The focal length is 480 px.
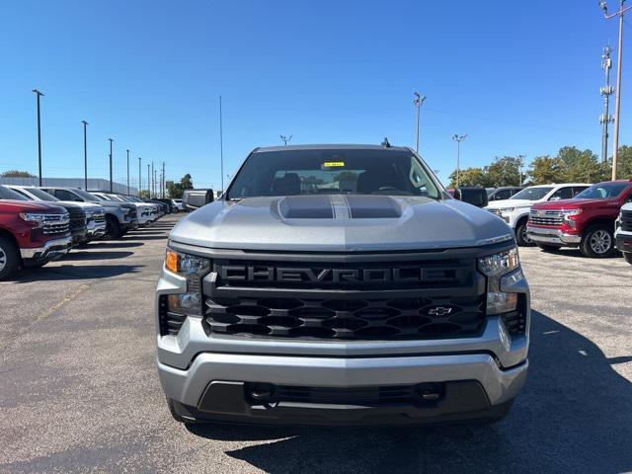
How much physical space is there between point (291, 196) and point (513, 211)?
39.6 feet

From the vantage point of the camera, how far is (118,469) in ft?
8.42

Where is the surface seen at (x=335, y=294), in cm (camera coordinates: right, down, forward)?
(9, 26, 217)

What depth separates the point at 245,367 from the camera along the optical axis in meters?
2.14

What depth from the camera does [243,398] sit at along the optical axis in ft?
7.14

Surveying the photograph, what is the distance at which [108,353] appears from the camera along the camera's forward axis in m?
4.43

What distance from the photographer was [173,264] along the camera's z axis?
246 cm

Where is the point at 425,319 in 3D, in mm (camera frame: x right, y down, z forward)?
(508, 384, 2223)

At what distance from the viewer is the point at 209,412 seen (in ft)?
7.39

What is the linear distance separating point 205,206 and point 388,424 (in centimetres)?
179

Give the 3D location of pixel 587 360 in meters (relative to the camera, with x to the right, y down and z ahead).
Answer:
(2.38, 1.09, 4.20)

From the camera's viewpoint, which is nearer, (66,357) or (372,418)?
(372,418)

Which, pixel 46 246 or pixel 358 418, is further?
pixel 46 246

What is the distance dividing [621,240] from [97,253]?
11.9 m

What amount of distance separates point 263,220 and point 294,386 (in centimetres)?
82

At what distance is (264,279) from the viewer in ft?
7.30

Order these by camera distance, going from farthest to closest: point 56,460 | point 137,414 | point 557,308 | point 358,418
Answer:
point 557,308 → point 137,414 → point 56,460 → point 358,418

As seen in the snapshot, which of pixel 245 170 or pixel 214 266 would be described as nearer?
pixel 214 266

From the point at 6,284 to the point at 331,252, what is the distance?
302 inches

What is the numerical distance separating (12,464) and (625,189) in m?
12.8

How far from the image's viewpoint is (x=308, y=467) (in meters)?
2.59

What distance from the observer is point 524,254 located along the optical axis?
12078 millimetres

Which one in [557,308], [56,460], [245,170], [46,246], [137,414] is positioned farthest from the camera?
[46,246]
